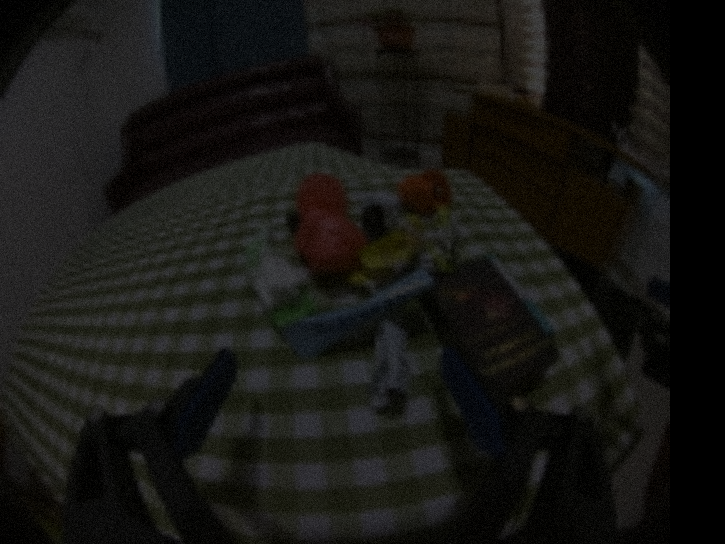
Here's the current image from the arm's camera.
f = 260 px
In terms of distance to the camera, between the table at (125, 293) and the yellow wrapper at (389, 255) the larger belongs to the table.
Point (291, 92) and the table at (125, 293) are 205.2 centimeters apart.
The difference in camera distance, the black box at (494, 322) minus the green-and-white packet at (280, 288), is -3.3 centimeters.
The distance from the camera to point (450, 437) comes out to 10.3 centimeters.
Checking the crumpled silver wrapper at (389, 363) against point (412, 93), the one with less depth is the crumpled silver wrapper at (389, 363).
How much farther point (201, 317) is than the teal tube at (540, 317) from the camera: 5.2 centimeters.
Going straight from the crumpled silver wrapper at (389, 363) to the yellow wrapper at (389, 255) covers 7.4 centimeters.
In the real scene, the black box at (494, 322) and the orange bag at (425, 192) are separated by 14.5 centimeters, point to point.
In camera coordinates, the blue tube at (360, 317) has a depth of 13.5 centimeters.
